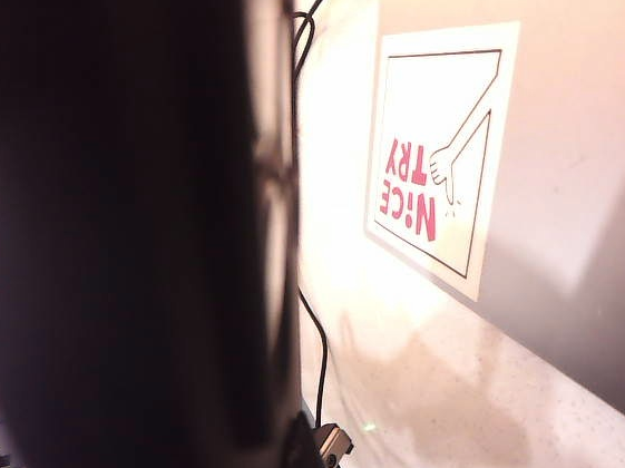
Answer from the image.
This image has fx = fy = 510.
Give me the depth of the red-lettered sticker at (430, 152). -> 19.7 cm, roughly.
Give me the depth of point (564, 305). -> 13.9 cm, roughly.
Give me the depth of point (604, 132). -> 12.4 cm, roughly.
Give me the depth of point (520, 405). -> 18.9 cm, roughly.
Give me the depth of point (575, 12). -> 13.0 cm, roughly.
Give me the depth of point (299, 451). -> 8.4 cm, roughly.
